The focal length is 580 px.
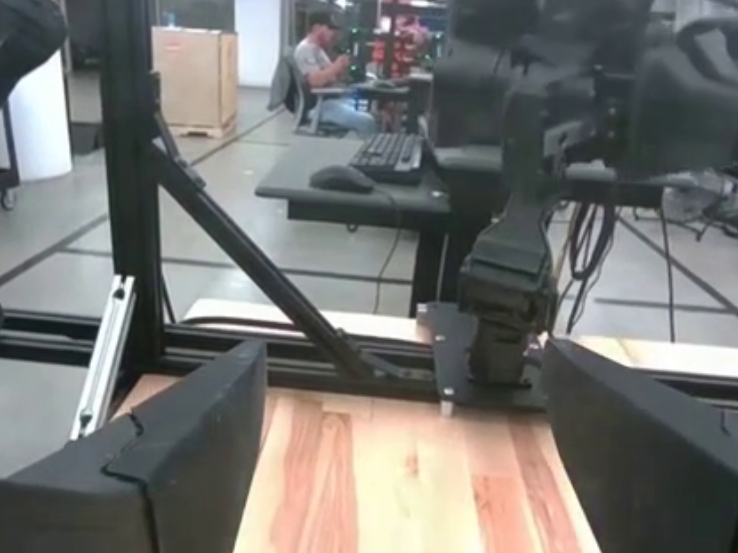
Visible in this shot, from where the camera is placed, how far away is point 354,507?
0.447 meters

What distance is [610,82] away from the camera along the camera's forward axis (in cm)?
26.3

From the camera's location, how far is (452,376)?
1.926ft

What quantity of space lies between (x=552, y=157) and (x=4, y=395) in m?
2.067

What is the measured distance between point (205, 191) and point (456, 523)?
351mm

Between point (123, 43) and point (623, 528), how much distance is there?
49.7 centimetres

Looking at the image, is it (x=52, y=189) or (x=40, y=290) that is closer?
(x=40, y=290)

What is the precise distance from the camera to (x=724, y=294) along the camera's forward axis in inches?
128.09

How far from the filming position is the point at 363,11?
4.216 metres

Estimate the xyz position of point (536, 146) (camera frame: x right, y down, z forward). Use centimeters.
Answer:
(7.1, -5.6, 24.8)

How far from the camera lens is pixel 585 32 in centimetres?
29.1

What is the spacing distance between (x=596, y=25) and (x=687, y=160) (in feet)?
0.272

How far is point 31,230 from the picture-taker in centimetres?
315.6

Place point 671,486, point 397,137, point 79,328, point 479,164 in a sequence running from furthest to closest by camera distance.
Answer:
point 397,137 → point 479,164 → point 79,328 → point 671,486

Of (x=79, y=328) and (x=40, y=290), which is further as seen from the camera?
(x=40, y=290)

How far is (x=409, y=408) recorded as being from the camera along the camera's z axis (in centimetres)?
57.1

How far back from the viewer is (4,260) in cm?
275.5

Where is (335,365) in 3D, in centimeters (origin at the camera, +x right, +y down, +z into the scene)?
(-3.4, 8.9, 58.3)

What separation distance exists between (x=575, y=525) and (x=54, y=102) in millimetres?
4150

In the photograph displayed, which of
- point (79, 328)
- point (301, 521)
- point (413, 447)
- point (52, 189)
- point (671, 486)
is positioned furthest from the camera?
point (52, 189)

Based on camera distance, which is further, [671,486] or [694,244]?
[694,244]

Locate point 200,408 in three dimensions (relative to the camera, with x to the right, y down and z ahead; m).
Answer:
(-0.022, 0.017, 0.075)

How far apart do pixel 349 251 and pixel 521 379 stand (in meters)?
2.647
